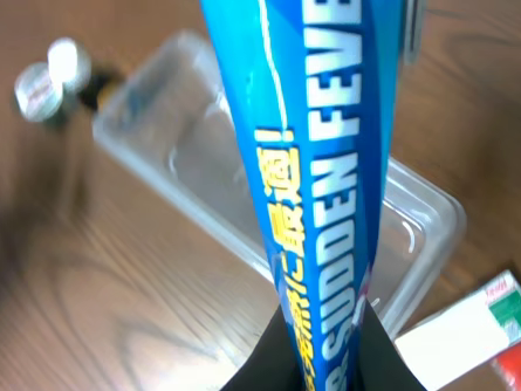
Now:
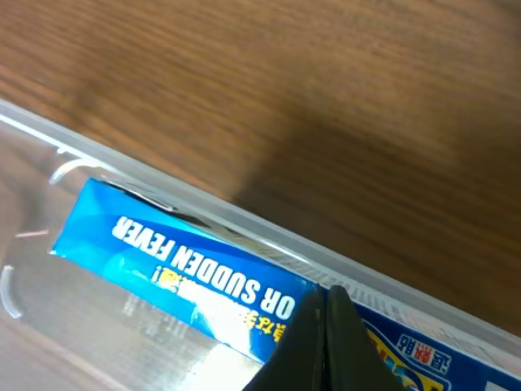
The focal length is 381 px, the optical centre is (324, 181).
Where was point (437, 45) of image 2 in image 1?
[419, 84]
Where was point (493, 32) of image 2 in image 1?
[447, 84]
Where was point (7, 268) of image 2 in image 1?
[175, 150]
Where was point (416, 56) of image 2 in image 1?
[407, 88]
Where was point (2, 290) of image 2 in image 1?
[171, 159]
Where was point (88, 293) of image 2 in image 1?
[217, 168]
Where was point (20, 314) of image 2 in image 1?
[178, 172]
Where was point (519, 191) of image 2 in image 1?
[443, 157]
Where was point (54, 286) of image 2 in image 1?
[199, 162]
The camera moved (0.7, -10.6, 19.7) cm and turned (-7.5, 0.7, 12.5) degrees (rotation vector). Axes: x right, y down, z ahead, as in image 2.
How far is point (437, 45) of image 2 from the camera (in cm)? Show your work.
Match in image 1: (419, 84)
Lens distortion: small
Corrected for the turn = (419, 84) rotated by (7.5, -0.7, -12.5) degrees = (389, 10)
Shift in x = 389 - 437 = -48 px
Pixels from centre = 389 - 324 = 65 px
Depth = (focal length * move right - pixels from centre * move ahead) / shift = (381 * 0.7 - 65 * 19.7) / (-48) = (266.7 - 1280.5) / (-48) = -1013.8 / (-48) = 21.1 cm
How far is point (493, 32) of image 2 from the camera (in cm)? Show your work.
Match in image 1: (447, 84)
Lens distortion: small
Corrected for the turn = (447, 84) rotated by (7.5, -0.7, -12.5) degrees = (417, 4)
Shift in x = 417 - 493 = -76 px
Pixels from centre = 417 - 324 = 93 px
Depth = (focal length * move right - pixels from centre * move ahead) / shift = (381 * 0.7 - 93 * 19.7) / (-76) = (266.7 - 1832.1) / (-76) = -1565.4 / (-76) = 20.6 cm
